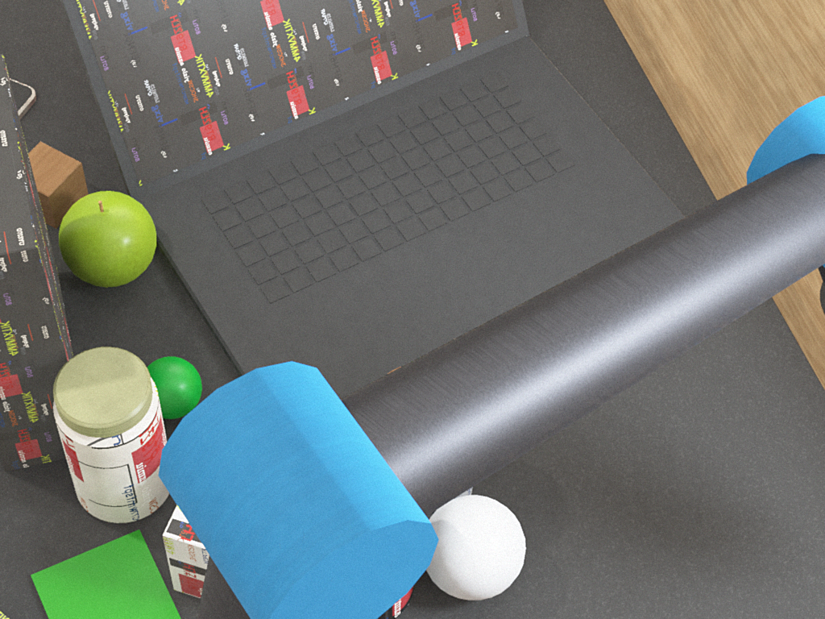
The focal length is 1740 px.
Query: Tell me how far into the scene the laptop near (356,168) sits, measured from the camera.
Result: About 132.2 centimetres.
Query: distance camera the surface at (802,613)
Result: About 112.4 centimetres.
Query: Please report the distance between the lens and the ball near (476,548).
Result: About 107.8 centimetres.
Query: Which is nearer in depth, the cube near (56,181) or the surface at (413,387)?
Result: The surface at (413,387).
Query: From this vantage point, how far off is the surface at (101,423)?
Result: About 105.8 centimetres.
